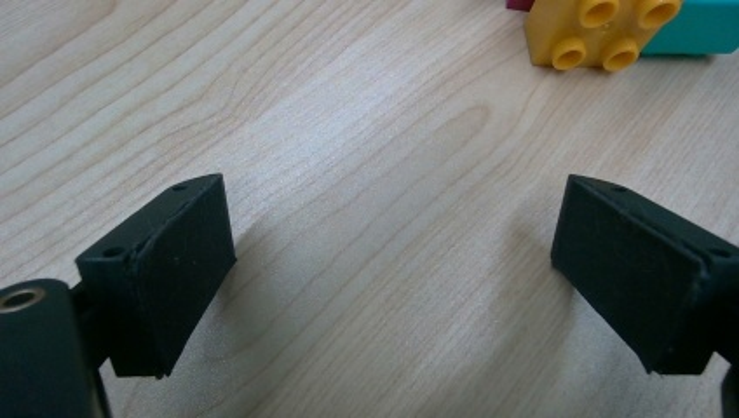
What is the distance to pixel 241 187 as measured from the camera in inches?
4.18

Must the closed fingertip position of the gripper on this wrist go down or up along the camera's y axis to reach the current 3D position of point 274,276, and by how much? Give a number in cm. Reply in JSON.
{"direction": "down", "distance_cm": 2.2}

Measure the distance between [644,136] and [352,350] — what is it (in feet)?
0.35

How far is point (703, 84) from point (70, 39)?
0.692 ft

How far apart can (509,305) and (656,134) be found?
0.07 m

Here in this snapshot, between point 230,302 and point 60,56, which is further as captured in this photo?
point 60,56

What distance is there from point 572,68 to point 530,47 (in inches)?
0.61

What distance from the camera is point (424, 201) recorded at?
0.10 m

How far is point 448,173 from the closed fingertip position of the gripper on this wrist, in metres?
0.02

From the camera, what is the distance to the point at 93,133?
4.43 inches

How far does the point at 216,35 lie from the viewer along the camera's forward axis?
0.13 meters

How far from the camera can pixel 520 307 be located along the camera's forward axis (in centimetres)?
9.4

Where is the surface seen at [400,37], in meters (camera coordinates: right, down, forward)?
(0.010, -0.059, 0.129)

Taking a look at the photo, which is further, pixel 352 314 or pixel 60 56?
pixel 60 56

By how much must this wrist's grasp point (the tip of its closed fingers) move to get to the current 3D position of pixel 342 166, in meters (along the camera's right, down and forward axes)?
(-0.013, -0.008, 0.002)

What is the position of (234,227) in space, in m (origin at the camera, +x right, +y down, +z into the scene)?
(-0.036, 0.005, 0.102)

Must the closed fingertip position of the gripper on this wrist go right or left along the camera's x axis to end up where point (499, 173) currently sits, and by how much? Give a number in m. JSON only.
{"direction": "right", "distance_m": 0.033}

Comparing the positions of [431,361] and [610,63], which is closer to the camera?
[431,361]

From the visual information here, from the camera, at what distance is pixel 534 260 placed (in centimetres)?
9.9

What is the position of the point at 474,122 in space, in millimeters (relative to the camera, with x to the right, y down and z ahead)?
(32, -27, 116)

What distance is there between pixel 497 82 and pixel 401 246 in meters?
0.06

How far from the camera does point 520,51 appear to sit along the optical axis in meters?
0.13

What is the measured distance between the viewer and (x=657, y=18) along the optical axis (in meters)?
0.10

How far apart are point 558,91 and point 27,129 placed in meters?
0.16

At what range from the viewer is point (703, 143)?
11.4 cm
